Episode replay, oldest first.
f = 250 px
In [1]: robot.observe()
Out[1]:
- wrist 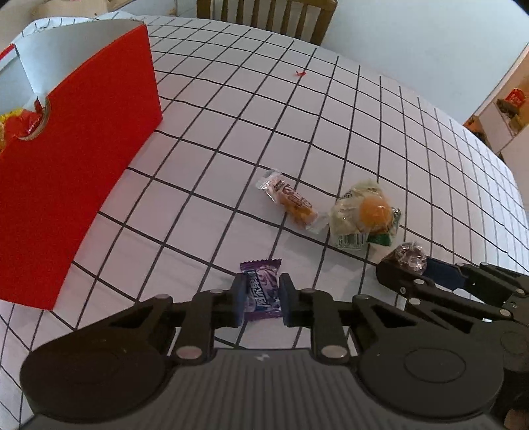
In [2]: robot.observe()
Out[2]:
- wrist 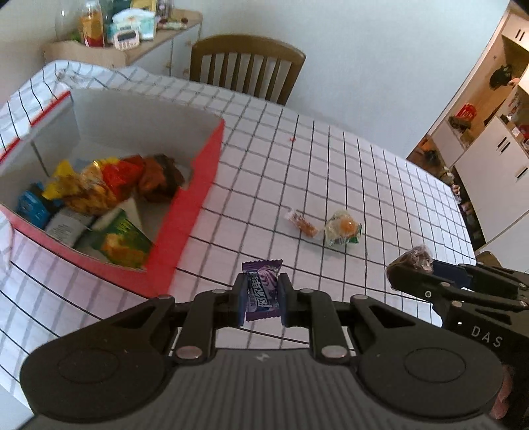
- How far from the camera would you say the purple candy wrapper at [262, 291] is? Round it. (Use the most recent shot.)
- The estimated depth of the purple candy wrapper at [262, 291] from the camera is 15 cm.
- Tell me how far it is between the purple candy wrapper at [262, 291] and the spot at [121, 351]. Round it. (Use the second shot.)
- The real-world distance between the purple candy wrapper at [262, 291] and the spot at [121, 351] is approximately 10 cm.
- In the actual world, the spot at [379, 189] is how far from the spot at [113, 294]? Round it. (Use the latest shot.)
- Measured in 3D, the distance from the spot at [379, 189] to the spot at [113, 294] is 49 cm.
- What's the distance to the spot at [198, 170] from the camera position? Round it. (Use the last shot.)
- In camera coordinates, the spot at [198, 170] has a depth of 25 cm.
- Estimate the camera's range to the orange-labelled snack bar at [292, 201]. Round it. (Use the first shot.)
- The distance between the lens and the orange-labelled snack bar at [292, 201] is 18 cm.
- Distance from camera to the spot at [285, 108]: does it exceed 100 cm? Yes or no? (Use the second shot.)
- no
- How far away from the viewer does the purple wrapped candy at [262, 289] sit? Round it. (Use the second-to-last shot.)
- The distance from the camera to the purple wrapped candy at [262, 289] is 15 cm.
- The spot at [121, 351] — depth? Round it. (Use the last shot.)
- The distance between the camera and the spot at [121, 351] comes out to 5 cm.
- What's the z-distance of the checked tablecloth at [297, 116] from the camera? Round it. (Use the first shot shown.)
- The camera sees the checked tablecloth at [297, 116] at a depth of 24 cm.
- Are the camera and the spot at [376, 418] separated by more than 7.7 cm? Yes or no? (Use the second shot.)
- no
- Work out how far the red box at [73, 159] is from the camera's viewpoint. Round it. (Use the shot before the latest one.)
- The camera sees the red box at [73, 159] at a depth of 12 cm.
